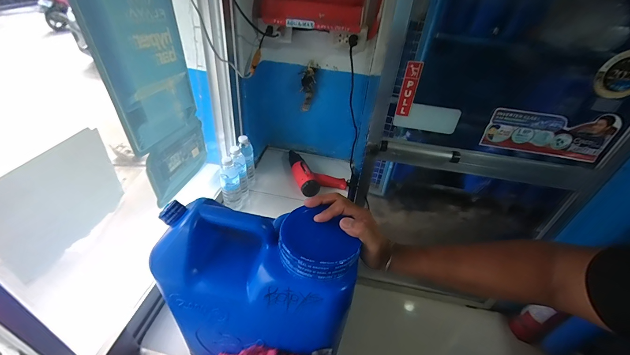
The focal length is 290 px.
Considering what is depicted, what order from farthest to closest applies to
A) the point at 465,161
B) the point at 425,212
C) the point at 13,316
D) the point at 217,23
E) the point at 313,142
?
the point at 425,212, the point at 313,142, the point at 465,161, the point at 217,23, the point at 13,316

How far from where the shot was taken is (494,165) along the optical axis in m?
1.10

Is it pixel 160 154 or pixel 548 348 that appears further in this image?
pixel 548 348

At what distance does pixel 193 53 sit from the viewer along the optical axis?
3.042 ft

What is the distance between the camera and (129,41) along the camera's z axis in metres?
0.51

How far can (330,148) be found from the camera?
4.157ft

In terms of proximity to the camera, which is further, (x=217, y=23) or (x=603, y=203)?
(x=603, y=203)

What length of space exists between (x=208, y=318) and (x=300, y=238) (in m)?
0.21

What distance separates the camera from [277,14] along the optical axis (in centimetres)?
89.7

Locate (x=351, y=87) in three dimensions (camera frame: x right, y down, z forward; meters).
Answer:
(0.127, -0.316, 1.018)

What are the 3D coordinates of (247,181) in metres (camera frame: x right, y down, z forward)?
(-0.244, 0.015, 1.055)

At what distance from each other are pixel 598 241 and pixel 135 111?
5.790ft

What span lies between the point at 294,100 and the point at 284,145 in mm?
236

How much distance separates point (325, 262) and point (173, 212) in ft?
0.83

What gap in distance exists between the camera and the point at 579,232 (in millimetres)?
1253

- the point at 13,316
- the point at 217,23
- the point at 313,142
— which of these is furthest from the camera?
the point at 313,142

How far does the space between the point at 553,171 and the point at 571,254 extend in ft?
2.96

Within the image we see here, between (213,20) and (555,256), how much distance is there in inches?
35.81

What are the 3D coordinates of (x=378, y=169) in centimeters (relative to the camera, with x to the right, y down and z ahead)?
(48.8, -5.9, 224.0)

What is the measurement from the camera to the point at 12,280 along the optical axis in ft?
1.29

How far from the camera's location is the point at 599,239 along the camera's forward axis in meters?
1.25

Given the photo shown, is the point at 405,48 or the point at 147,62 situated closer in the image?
the point at 147,62

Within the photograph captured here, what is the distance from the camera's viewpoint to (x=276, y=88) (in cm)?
114.3
